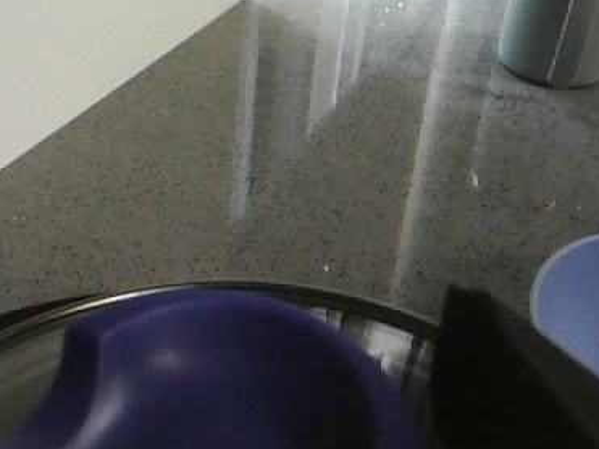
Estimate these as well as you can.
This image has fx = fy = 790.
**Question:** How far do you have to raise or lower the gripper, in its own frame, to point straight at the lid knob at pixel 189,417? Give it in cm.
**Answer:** Down: 0.7 cm

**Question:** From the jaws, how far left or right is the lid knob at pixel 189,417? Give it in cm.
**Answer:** Left: 0.4 cm

